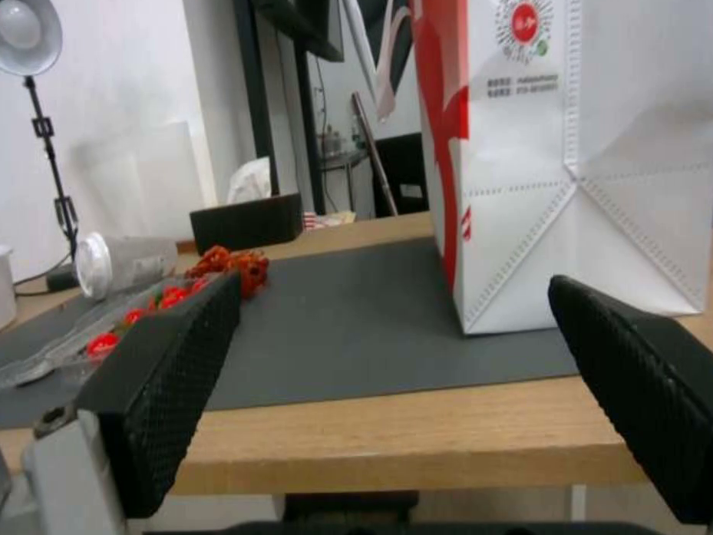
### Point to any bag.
(x=605, y=181)

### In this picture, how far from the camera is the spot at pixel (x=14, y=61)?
63.9 cm

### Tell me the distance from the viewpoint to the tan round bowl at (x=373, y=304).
The camera can't see the tan round bowl from here.

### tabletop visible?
yes

